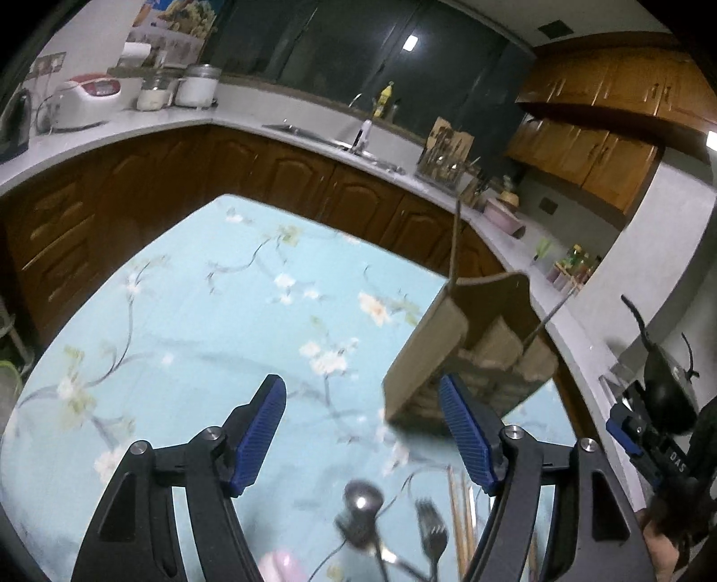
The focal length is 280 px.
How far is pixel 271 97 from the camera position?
4.690 feet

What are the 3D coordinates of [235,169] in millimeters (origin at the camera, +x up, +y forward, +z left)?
(669, 1208, 610)

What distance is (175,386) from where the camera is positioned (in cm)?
20.0

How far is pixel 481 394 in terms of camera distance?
238mm

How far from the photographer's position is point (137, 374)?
0.19 meters

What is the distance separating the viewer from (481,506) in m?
0.22

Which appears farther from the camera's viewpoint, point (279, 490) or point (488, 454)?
point (279, 490)

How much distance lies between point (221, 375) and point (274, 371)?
2.11 inches

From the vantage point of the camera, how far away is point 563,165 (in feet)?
3.41

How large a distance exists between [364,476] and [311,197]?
1.31 m

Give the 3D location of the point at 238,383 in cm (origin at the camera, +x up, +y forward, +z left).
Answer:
(-7.4, 23.3, 10.7)

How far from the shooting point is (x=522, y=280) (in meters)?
0.24

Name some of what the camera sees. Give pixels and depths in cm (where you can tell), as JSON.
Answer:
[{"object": "wooden chopstick", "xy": [455, 512], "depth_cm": 20.4}, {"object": "floral blue tablecloth", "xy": [202, 322], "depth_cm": 26.3}, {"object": "white counter", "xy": [135, 121]}, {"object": "fork", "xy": [433, 533], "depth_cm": 18.2}, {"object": "brown wooden utensil holder", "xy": [466, 349]}, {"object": "dark spoon", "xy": [363, 502], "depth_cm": 19.1}]

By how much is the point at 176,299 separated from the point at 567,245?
5.842 ft

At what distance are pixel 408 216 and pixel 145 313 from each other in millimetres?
1304

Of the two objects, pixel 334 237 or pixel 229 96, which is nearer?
pixel 334 237

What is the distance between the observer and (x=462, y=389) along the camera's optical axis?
0.318ft

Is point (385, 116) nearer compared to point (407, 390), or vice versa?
point (407, 390)
